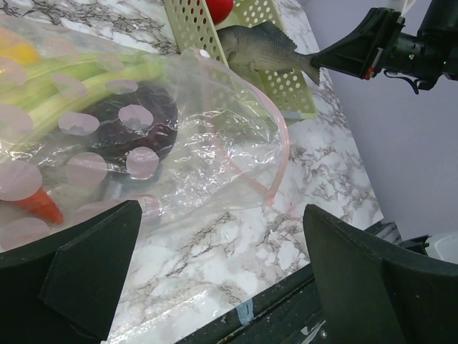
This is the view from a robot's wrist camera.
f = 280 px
Find: distance between gripper tips and the dark beet. Use a full sentence. Measured from the fingertips, the dark beet is 11.1 cm away.
What is the current distance between the fingertips and the green leek? Use a full sentence. The gap from the gripper tips to the green leek is around 17.5 cm.
How far ahead of the fingertips is the orange carrot, measured along the gripper's pointing direction? Use a full sentence. Projected onto the approach axis, the distance from the fingertips to the orange carrot comes to 2.0 cm.
what's the side-to-side gap from the fingers to the orange carrot
Use a full sentence. The lateral offset of the orange carrot from the gripper fingertips is 11.9 cm left.
